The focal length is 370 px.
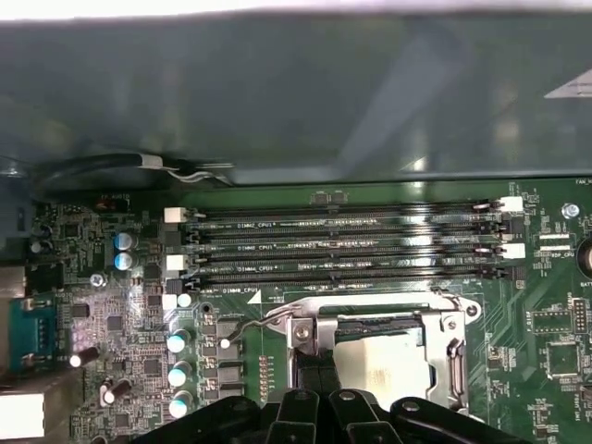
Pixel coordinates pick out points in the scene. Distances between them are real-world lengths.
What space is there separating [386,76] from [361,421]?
0.275 ft

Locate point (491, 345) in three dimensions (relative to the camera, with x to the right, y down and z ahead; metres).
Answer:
(0.095, 0.058, 0.176)

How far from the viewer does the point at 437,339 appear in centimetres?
16.8

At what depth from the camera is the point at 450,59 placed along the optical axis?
2.44 inches

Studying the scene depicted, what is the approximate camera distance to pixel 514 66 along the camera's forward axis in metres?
0.063

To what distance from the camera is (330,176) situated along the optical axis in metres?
0.169

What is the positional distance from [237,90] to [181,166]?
77 mm

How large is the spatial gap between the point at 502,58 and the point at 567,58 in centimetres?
1.0

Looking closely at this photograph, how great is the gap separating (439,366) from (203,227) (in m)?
0.127

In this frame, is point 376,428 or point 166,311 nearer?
point 376,428

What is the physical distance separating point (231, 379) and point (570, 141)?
0.520 feet

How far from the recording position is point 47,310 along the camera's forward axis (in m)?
0.167

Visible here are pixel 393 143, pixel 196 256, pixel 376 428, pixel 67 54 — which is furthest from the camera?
pixel 196 256

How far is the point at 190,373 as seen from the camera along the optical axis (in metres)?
0.168

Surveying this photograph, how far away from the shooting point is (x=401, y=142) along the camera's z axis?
0.115m

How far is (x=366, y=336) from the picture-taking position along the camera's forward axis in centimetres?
16.7

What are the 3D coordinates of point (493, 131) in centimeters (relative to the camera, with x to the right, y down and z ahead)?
(5.6, -2.7, 10.3)

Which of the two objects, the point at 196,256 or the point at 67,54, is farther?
the point at 196,256

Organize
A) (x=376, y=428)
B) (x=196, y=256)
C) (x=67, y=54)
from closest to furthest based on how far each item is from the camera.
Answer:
(x=67, y=54) → (x=376, y=428) → (x=196, y=256)

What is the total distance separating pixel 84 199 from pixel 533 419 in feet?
0.752

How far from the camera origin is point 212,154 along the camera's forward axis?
132 mm

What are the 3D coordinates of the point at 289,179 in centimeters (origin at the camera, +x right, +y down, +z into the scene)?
(-0.2, -2.2, 17.3)

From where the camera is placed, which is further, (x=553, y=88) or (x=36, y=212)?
(x=36, y=212)
